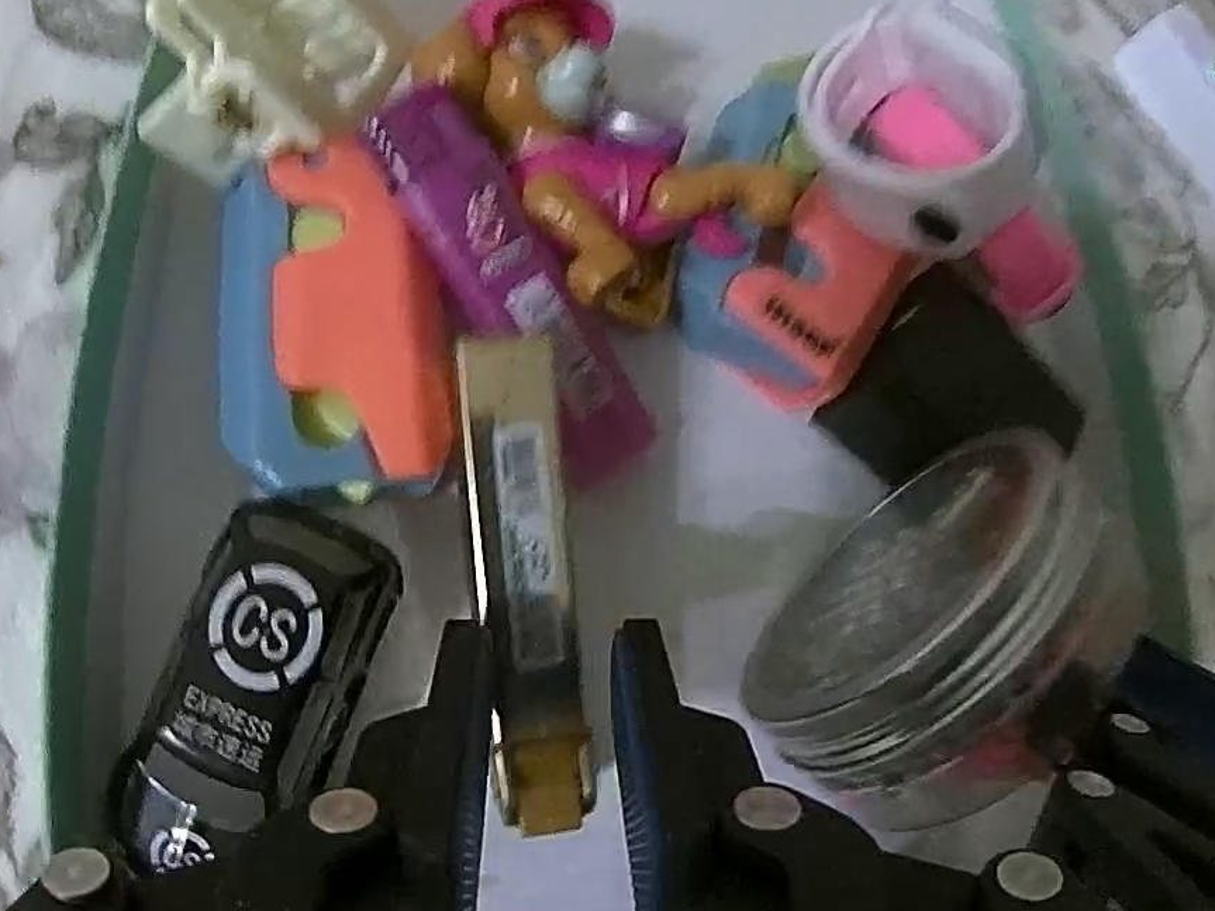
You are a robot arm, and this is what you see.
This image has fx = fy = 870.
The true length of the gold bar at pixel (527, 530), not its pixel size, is 8 centimetres.
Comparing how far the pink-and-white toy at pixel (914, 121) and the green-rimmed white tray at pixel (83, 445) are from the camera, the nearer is the green-rimmed white tray.
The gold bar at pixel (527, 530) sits 13 centimetres from the camera.
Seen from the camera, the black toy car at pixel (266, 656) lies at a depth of 12 centimetres.
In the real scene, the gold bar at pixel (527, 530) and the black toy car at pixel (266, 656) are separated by 4 centimetres, point to point.
